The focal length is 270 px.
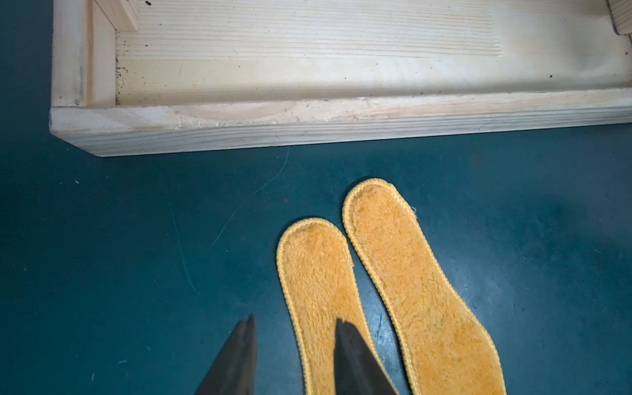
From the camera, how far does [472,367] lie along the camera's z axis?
241 mm

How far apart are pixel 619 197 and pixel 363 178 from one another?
10.78 inches

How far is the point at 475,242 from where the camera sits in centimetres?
26.1

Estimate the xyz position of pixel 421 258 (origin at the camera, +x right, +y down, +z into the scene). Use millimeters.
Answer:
(88, 48, 242)

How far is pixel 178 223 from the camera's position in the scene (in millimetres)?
206

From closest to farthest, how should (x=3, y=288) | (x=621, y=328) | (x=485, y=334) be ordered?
(x=3, y=288) → (x=485, y=334) → (x=621, y=328)

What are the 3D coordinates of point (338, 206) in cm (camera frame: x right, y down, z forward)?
(1.8, 0.7, 23.7)

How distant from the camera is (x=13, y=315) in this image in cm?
17.7

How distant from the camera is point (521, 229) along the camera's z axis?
27.3 cm

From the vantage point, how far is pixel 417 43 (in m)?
0.263

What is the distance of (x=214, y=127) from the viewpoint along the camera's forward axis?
0.170 meters

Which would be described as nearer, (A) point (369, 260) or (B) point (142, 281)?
(B) point (142, 281)

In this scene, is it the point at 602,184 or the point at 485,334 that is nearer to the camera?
the point at 485,334

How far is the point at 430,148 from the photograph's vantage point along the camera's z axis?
0.261 meters

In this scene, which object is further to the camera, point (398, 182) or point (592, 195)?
point (592, 195)

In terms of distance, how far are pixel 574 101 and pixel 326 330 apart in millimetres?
264

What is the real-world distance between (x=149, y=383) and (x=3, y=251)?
0.437 ft

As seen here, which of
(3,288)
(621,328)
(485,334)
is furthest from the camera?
(621,328)

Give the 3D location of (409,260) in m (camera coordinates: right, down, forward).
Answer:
(0.077, 0.049, 0.240)

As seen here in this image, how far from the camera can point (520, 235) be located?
272mm

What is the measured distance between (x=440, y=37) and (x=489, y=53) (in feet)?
0.178

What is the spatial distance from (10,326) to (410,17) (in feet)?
1.300
